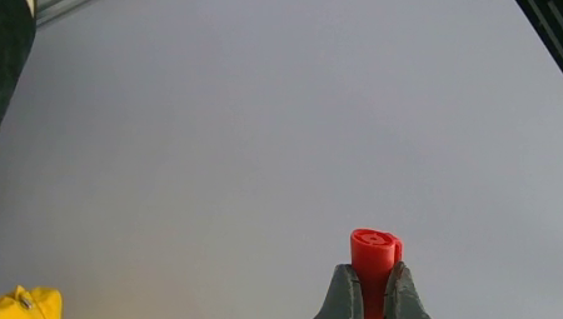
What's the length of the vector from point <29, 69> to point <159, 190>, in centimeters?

~27.8 cm

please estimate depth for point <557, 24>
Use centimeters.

~274.0 cm

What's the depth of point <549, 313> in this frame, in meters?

~0.800 m

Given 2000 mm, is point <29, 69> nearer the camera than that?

yes

